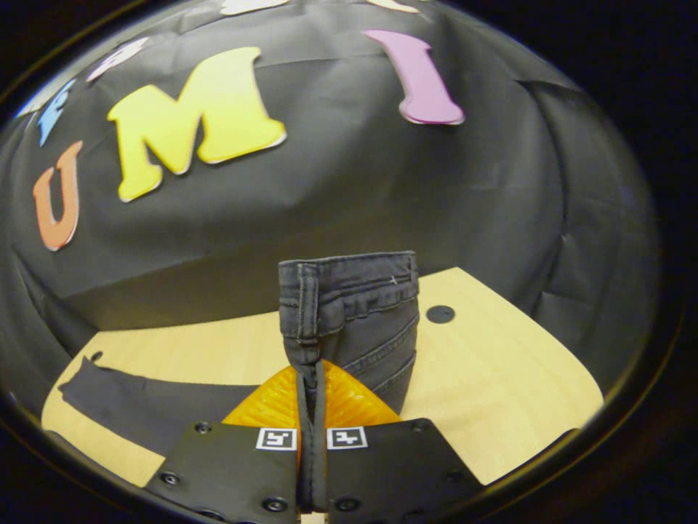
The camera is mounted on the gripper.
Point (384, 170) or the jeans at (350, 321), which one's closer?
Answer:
The jeans at (350, 321).
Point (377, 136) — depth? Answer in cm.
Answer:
About 36.9 centimetres.
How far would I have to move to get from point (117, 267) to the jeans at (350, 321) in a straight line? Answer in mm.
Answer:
About 588 millimetres.
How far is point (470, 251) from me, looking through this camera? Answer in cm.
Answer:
About 52.1 centimetres.
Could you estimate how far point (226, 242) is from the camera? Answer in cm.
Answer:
About 39.3 centimetres.
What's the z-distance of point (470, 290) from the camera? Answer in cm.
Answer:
About 44.2 centimetres.
